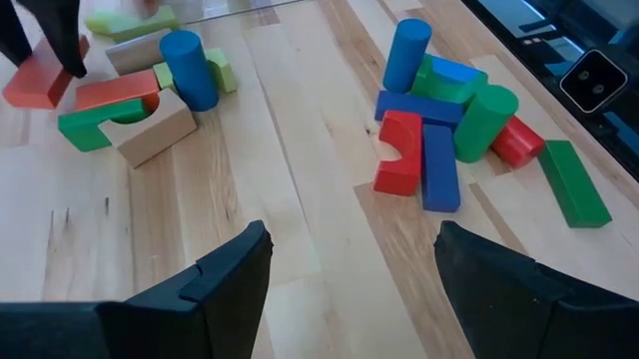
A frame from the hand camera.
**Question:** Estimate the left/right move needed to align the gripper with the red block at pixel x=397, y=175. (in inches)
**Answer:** right by 1.7 in

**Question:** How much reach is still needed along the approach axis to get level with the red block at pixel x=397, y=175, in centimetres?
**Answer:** about 12.3 cm

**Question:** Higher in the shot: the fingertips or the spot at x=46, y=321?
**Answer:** the fingertips

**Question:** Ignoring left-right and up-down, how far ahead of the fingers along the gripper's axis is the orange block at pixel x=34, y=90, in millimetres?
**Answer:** about 155 mm

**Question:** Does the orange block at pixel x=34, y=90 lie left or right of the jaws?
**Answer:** left

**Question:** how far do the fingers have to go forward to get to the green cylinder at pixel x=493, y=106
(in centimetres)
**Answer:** about 13.4 cm

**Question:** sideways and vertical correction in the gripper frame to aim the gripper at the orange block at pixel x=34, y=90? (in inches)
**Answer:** left by 9.0 in / up by 1.5 in

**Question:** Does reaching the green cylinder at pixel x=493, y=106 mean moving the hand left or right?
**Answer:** right

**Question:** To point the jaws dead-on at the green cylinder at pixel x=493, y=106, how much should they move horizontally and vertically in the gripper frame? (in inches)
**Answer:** right by 4.3 in / up by 1.1 in

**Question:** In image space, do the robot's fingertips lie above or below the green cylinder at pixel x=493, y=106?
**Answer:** below

